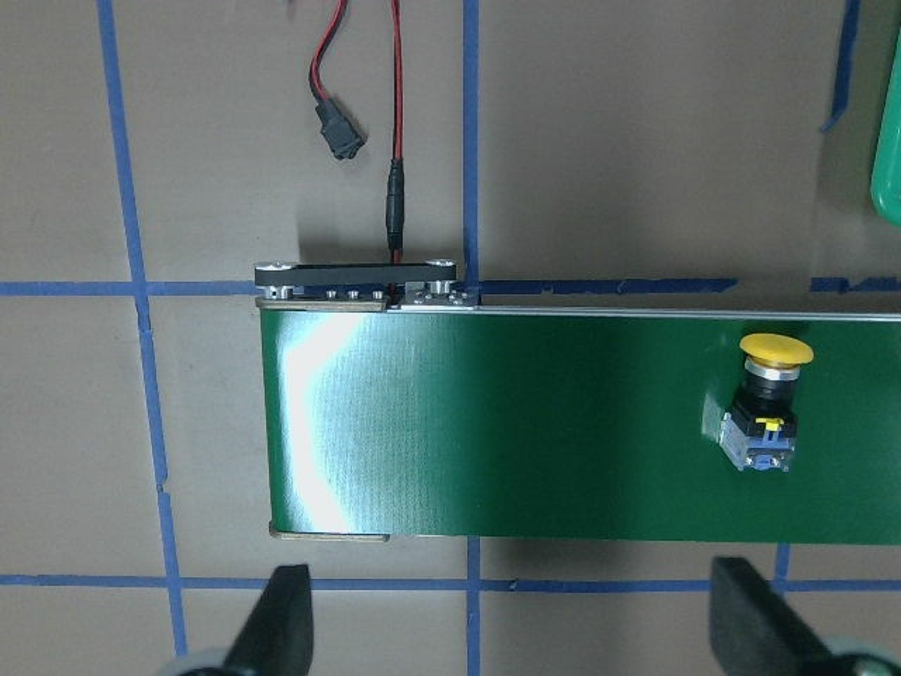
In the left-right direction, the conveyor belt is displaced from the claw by 55 mm to the right.
